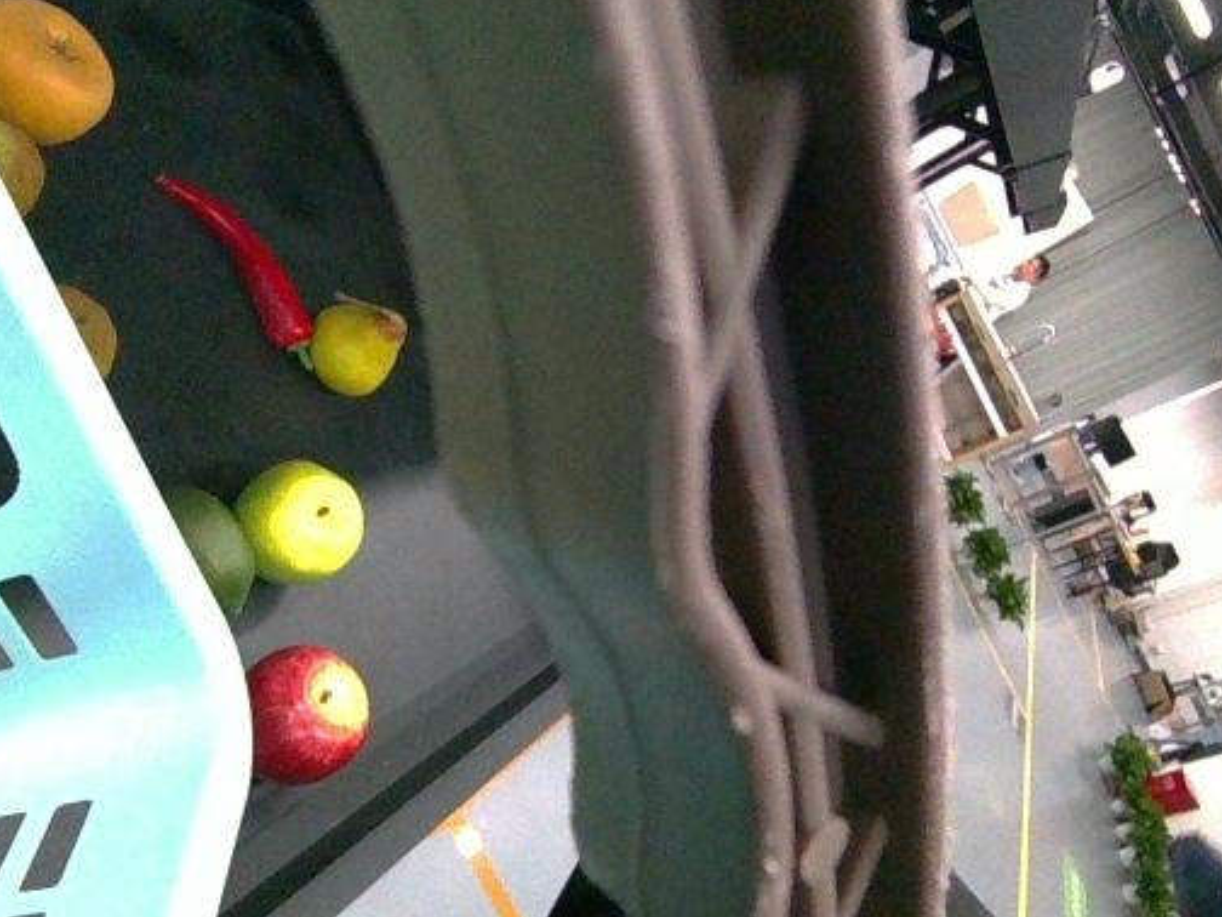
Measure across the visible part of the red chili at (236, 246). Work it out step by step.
Actual size ≈ 13.2 cm
Endpoints: (192, 184), (304, 342)
Apparent size = √((304 − 192)² + (342 − 184)²) = 194 px
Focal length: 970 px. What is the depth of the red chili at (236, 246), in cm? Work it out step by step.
Depth = focal length × actual size ÷ apparent size = 970 × 13.2 ÷ 194 = 66.0 cm
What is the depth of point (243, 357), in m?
0.673
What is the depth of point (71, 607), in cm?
23.5
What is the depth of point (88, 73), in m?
0.574
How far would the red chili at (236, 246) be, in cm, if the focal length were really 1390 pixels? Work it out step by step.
Depth = focal length × actual size ÷ apparent size = 1390 × 13.2 ÷ 194 = 94.6 cm
